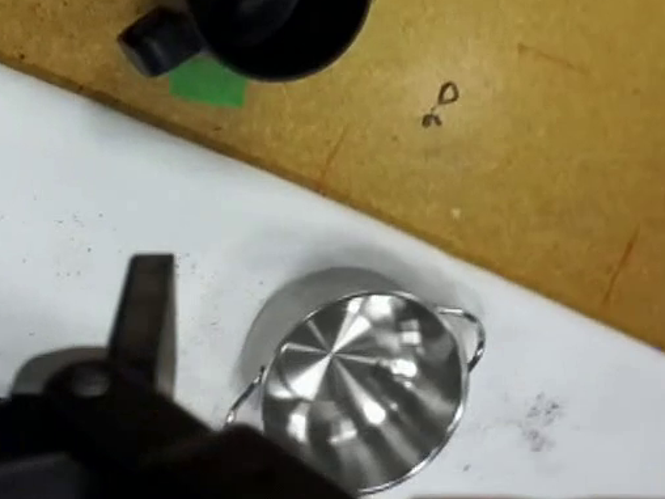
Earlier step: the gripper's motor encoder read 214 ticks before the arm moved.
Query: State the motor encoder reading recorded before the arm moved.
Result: The motor encoder read 214 ticks.
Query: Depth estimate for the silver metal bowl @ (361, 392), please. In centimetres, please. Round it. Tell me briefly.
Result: 56 cm from the camera.
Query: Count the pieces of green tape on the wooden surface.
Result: There is one piece of green tape.
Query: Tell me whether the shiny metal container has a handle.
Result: Yes, the shiny metal container has a handle.
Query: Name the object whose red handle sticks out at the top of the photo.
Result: The handle there is black, not red.
